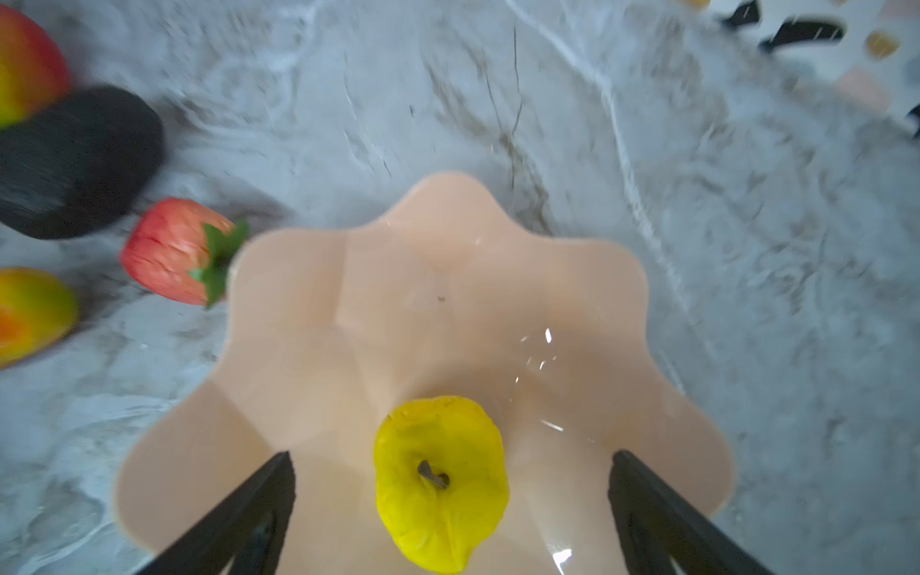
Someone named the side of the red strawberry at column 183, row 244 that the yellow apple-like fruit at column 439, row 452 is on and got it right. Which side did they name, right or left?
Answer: right
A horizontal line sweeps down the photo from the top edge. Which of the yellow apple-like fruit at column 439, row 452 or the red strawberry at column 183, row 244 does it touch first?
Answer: the red strawberry
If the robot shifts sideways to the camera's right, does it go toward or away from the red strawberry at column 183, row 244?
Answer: away from
